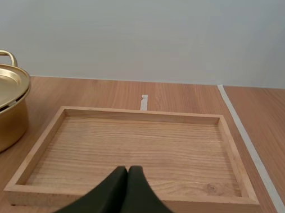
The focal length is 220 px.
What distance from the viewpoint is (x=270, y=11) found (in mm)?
389

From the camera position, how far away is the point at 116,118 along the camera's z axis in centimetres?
35.0

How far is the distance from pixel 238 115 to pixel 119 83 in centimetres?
24.9

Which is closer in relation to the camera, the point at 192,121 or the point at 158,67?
the point at 192,121

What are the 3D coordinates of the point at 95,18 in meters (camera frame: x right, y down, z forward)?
(-0.088, -0.165, 0.418)

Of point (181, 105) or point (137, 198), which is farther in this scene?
point (181, 105)

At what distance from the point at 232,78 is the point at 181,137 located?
9.08 inches

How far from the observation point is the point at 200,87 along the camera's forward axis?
1.530ft

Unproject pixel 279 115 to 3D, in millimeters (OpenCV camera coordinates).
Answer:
(249, 16, 382)

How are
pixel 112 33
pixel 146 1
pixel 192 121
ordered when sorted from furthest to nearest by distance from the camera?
pixel 112 33, pixel 146 1, pixel 192 121

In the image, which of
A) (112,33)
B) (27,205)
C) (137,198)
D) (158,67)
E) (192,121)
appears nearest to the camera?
(137,198)

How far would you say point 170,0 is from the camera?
39.2 centimetres

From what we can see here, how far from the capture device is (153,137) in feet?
1.034

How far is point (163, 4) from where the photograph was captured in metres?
0.396

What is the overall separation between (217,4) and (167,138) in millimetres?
261

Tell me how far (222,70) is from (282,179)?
0.259 m

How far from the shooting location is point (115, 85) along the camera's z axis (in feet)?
1.530

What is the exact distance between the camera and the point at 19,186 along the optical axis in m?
0.225

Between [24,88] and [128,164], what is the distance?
0.173m

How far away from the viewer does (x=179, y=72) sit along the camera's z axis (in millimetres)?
467

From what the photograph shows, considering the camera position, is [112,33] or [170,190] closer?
[170,190]

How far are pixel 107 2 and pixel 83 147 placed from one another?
26.4cm

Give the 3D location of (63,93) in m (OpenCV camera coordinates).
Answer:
(-0.153, -0.025, 0.435)
